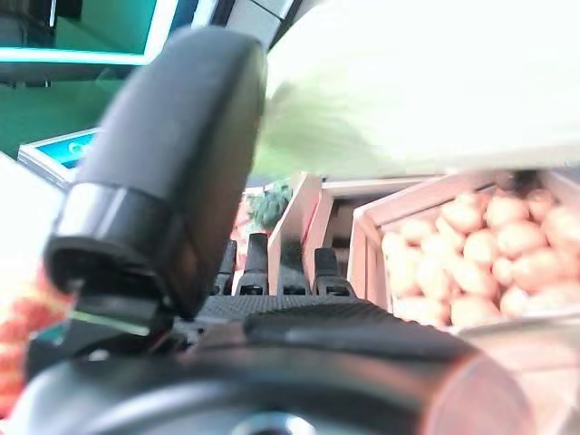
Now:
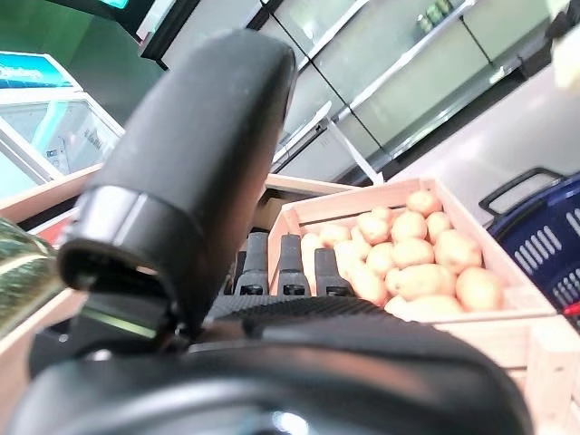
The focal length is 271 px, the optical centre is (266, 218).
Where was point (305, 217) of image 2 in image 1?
[381, 217]
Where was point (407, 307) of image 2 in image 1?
[530, 299]
